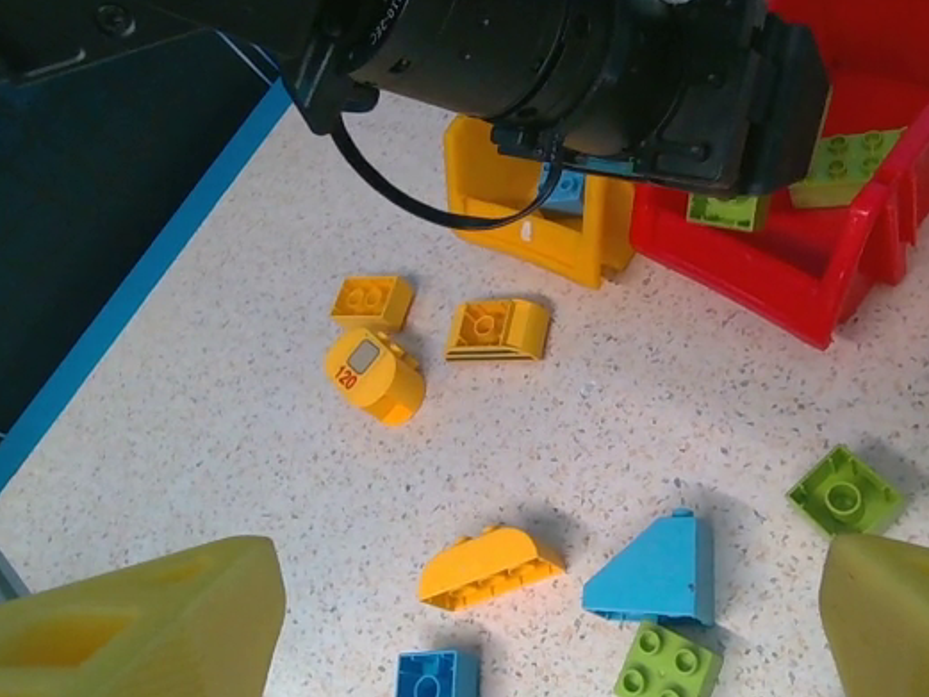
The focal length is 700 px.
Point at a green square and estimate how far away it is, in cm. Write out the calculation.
Pixel: (667, 674)
Endpoints: (626, 661), (709, 696)
Span in pixels = √((709 - 626)² + (696 - 661)²) = 90 px
Physical span ≈ 3.4 cm
Depth = focal length · physical span / span in pixels = 700 · 3.4 / 90 = 26.4 cm
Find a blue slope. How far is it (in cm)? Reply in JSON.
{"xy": [653, 573], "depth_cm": 28.3}
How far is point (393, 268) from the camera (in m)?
0.498
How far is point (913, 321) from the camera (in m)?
0.319
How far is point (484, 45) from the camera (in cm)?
17.1
